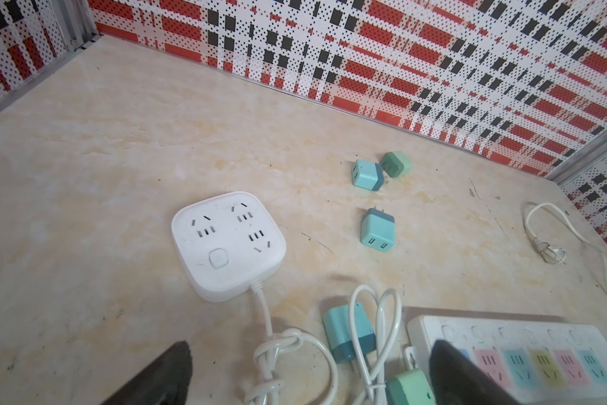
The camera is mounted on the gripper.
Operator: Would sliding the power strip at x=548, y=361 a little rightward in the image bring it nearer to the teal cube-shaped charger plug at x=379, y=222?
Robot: no
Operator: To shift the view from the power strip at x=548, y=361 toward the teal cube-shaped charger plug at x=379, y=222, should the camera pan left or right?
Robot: left
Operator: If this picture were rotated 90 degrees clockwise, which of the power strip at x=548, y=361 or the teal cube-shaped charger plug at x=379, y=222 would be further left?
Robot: the power strip
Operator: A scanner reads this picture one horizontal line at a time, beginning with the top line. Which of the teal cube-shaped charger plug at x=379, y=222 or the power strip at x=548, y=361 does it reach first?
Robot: the teal cube-shaped charger plug
